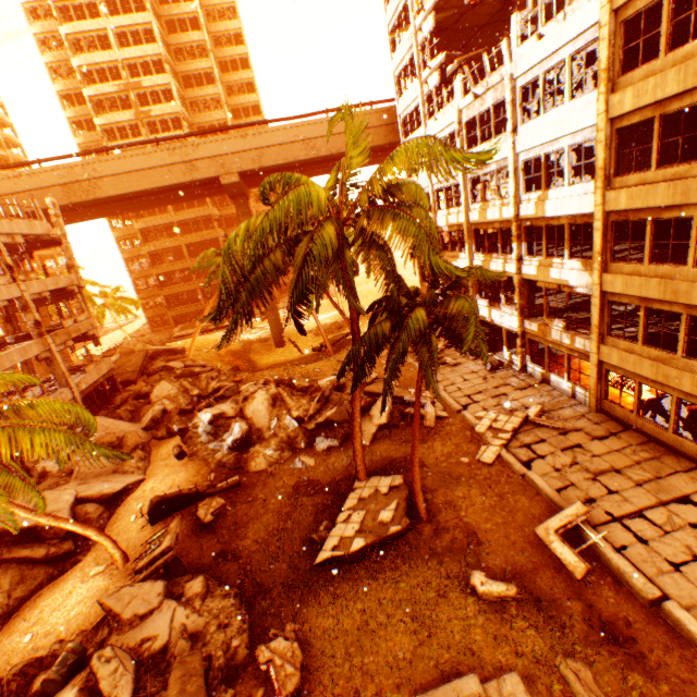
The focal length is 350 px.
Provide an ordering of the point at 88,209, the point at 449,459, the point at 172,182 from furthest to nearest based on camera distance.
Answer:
the point at 88,209 > the point at 172,182 > the point at 449,459

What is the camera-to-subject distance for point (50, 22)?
42.2 meters

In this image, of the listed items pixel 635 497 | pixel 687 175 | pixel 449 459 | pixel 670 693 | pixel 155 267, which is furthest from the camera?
pixel 155 267

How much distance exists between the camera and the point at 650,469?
1228 cm

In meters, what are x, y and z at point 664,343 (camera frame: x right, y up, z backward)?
(12.74, 0.20, -14.04)

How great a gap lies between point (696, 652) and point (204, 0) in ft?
240

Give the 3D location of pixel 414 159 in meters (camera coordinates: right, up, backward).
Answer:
(1.48, 4.25, -7.84)

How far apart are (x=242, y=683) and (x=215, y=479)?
8869mm

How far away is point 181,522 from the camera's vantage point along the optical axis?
12.9m

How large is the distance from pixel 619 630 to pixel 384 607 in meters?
5.62

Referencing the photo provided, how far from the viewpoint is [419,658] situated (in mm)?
7902

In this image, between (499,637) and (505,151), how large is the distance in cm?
1935

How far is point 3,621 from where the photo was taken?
11.4 meters

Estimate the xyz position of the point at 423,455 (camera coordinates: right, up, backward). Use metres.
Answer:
(3.24, -4.66, -15.14)

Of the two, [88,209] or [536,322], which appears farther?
[88,209]

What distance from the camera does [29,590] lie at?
12.2m

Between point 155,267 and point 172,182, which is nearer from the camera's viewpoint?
point 172,182

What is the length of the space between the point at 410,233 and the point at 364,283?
54242 mm

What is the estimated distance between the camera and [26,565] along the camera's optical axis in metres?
12.6

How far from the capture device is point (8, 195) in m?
28.1

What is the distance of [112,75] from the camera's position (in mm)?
43688

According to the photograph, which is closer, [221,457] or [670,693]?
[670,693]

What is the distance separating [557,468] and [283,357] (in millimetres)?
28018
